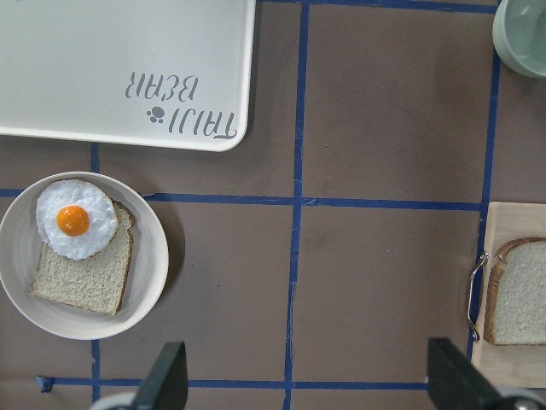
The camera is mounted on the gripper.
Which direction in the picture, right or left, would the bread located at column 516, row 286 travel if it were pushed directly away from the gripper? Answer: Right.
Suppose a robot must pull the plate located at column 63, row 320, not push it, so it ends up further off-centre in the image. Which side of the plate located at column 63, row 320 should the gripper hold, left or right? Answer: Left.
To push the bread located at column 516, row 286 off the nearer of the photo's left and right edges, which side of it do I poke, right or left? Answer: Left.
